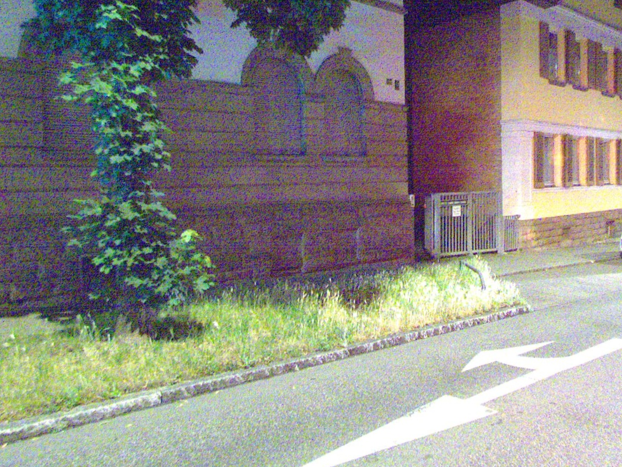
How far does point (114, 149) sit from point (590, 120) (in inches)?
649

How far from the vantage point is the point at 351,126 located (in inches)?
413

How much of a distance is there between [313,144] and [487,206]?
769 centimetres

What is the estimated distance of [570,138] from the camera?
51.7 ft

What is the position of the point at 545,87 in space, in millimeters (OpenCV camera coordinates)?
(6762, -4064, 14934)

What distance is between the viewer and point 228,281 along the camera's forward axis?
8.72 meters

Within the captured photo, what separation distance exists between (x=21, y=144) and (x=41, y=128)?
0.32 metres

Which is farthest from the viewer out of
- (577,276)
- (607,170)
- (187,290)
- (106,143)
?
(607,170)

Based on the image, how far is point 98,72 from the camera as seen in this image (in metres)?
4.61

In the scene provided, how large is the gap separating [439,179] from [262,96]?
29.5ft

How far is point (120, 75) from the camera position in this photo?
14.9 ft

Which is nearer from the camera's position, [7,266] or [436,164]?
[7,266]

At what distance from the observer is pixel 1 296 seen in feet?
22.1

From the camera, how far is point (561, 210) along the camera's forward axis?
52.0 ft

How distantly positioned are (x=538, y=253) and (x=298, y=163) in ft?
25.4

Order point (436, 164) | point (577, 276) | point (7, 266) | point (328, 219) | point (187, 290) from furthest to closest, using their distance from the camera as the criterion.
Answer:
1. point (436, 164)
2. point (577, 276)
3. point (328, 219)
4. point (187, 290)
5. point (7, 266)

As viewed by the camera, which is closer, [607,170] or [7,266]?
[7,266]

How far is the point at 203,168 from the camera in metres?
8.37

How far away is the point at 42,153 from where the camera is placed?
6870mm

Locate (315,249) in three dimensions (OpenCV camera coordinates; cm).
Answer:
(10, 28, 983)

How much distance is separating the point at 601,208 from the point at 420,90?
726cm

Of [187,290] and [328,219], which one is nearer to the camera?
[187,290]

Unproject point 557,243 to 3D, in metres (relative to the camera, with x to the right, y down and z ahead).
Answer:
(7.40, 0.29, 15.76)
